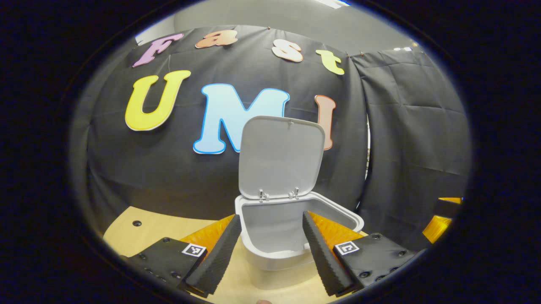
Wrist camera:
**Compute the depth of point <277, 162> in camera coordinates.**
Approximately 32.8 centimetres.

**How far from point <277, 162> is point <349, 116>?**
77.9 centimetres or so.

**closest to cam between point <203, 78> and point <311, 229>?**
Point <311, 229> is closer.

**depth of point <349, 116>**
About 78.8 centimetres from the camera.

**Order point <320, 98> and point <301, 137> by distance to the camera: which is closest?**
Pretty sure it's point <301, 137>.

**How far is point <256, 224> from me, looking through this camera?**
Around 31.2 centimetres.

